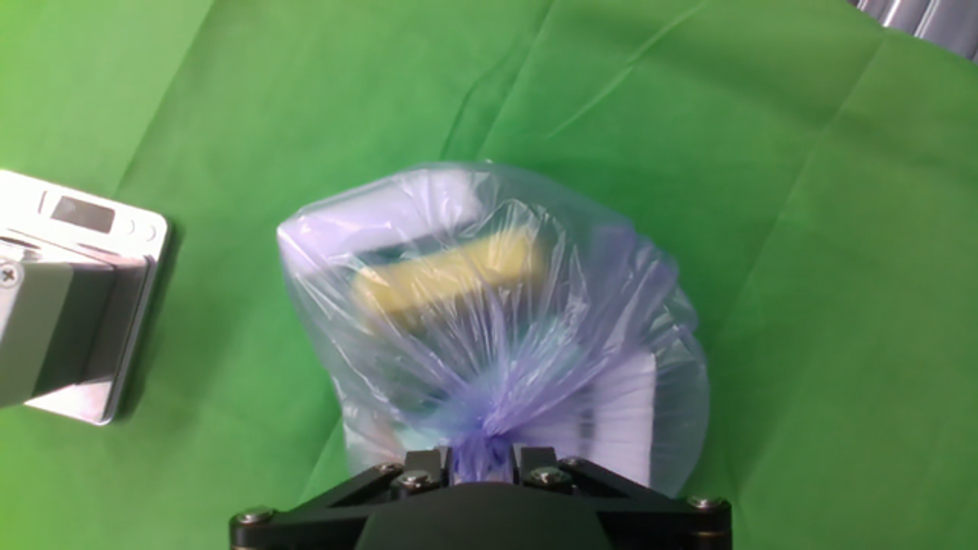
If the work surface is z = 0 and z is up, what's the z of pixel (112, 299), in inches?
It's 0.6 in up.

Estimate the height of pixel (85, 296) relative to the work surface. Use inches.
It's 1.6 in up.

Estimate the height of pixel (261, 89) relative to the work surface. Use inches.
It's 0.0 in up.

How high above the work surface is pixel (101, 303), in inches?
It's 0.9 in up.

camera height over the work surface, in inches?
It's 16.6 in up.

